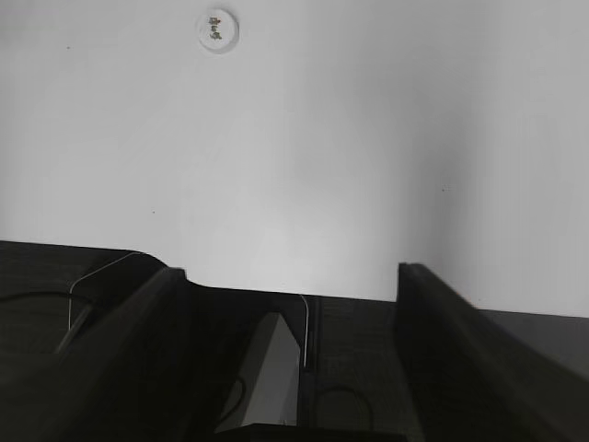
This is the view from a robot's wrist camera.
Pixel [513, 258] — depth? That's 0.329 m.
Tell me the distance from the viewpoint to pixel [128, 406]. Pixel [128, 406] sits about 0.081 m away.
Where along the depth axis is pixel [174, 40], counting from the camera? Around 0.331 m.
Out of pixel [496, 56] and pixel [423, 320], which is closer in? The nearer one is pixel [423, 320].
